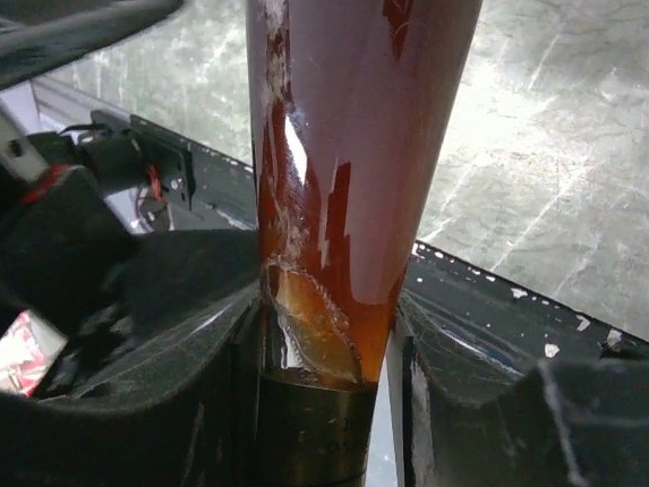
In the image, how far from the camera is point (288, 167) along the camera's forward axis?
10.5 centimetres

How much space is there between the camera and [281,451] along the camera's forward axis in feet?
0.369

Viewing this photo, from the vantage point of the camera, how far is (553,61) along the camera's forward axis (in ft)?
0.799

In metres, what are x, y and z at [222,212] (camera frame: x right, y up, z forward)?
(-0.103, 0.032, 0.503)

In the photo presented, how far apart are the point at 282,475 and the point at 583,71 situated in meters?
0.231

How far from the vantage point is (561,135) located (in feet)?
0.836

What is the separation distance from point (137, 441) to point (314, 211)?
0.189ft

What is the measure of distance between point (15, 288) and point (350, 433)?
11.8cm

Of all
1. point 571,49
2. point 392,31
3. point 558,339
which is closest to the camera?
point 392,31

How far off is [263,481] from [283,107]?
84 millimetres

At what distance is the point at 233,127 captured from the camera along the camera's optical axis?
1.468 feet

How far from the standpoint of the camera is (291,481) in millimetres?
112

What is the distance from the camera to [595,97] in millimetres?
237

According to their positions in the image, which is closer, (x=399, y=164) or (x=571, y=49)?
(x=399, y=164)

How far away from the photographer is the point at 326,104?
0.323 feet

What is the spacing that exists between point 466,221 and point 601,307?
0.095 m

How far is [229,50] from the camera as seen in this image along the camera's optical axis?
41.2cm

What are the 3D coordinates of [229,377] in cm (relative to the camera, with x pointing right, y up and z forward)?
(-2.0, -2.8, 10.4)

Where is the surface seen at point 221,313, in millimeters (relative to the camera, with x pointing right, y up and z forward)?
(-24, -16, 116)

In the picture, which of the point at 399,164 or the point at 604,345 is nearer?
the point at 399,164

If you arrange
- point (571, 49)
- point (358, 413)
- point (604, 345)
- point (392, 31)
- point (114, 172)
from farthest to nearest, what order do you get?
point (114, 172), point (604, 345), point (571, 49), point (358, 413), point (392, 31)

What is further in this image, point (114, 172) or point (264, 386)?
point (114, 172)

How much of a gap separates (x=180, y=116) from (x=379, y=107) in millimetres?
441
